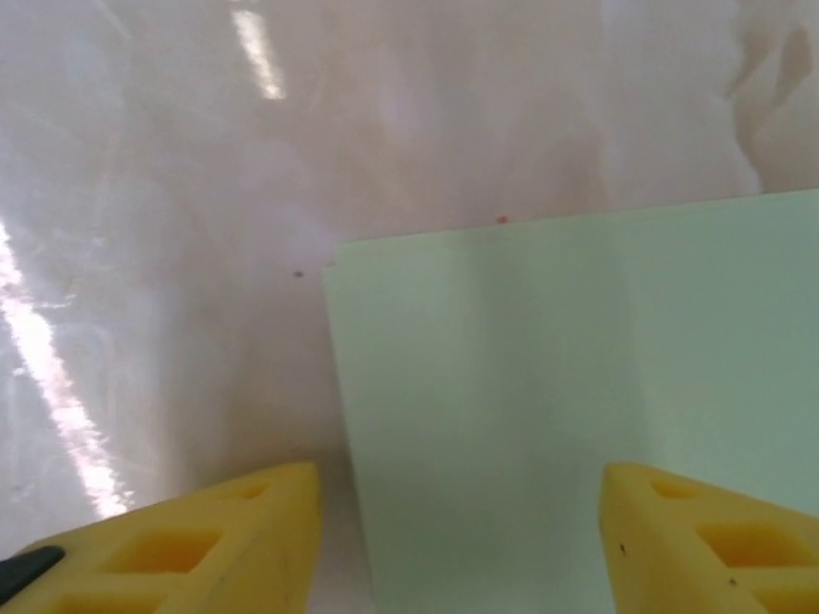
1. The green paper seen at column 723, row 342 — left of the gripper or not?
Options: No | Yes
No
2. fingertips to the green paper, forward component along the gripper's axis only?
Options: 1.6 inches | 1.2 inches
1.2 inches
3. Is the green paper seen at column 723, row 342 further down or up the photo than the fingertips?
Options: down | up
up
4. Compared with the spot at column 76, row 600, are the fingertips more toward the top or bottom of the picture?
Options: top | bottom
top
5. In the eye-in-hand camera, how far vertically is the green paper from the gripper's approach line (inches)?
up: 0.4 inches
